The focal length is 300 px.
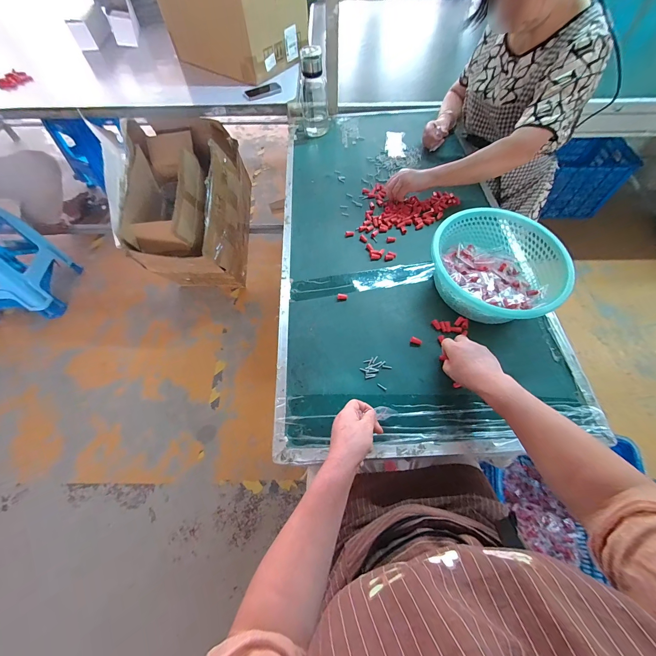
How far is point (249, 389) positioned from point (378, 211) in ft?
3.050

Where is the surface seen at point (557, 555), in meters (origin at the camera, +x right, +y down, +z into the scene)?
(0.786, 0.780, 1.012)

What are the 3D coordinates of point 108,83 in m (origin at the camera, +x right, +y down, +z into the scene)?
(-1.199, -1.333, 1.611)

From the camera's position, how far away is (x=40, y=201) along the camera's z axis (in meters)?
1.486

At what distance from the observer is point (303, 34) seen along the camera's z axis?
1.281 meters

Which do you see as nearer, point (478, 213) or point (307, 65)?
point (478, 213)

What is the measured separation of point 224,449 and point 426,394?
0.994 meters

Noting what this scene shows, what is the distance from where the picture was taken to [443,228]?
25.60 inches

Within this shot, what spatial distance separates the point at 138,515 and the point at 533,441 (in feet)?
4.428

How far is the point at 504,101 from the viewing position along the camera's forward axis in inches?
32.17

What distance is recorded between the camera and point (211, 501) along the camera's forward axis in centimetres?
115.3

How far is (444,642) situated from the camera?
18.2cm

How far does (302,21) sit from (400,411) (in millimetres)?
1645

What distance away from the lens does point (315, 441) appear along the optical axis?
0.531 metres

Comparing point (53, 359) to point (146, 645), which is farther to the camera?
point (53, 359)

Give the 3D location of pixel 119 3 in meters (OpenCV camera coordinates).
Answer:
(-1.073, -1.669, 1.515)

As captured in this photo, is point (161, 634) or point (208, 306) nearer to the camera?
point (161, 634)

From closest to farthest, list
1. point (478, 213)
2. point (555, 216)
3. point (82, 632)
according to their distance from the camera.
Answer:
point (478, 213) → point (82, 632) → point (555, 216)

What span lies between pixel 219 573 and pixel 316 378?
37.84 inches

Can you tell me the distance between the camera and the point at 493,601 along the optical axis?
8.78 inches

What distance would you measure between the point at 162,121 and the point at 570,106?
4.940ft

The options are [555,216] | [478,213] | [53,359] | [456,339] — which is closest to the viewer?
[456,339]

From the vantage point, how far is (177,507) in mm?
1141
